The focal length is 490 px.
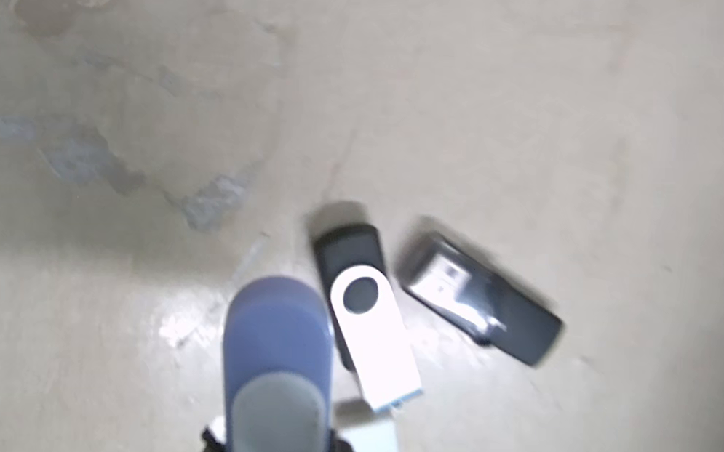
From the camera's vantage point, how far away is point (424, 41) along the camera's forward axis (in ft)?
0.435

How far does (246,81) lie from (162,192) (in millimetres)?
36

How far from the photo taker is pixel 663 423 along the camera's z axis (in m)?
0.189

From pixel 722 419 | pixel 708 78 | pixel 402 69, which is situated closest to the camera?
pixel 402 69

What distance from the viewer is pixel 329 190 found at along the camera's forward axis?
13.7 centimetres

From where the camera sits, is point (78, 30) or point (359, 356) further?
point (359, 356)

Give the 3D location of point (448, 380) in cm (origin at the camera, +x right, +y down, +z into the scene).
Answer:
(2.5, 4.5, 16.3)

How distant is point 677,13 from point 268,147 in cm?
12.1

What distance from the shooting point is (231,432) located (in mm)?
74

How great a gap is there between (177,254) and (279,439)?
0.234ft

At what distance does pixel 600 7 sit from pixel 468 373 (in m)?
0.107

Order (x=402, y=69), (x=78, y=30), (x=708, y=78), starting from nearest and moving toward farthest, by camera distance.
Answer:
(x=78, y=30)
(x=402, y=69)
(x=708, y=78)

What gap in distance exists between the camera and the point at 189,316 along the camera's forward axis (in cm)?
13.6

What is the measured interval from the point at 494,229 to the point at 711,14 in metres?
0.083

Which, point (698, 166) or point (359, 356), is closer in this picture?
point (359, 356)

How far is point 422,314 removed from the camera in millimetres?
155

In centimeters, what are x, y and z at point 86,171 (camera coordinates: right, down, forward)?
(-7.3, -1.3, 11.9)

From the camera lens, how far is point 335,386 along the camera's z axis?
153 mm

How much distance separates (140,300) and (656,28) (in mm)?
162

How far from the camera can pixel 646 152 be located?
0.159 meters

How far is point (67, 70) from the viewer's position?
0.365 ft

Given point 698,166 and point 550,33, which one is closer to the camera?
point 550,33

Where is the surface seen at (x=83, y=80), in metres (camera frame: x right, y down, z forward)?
(-0.071, -0.035, 0.113)
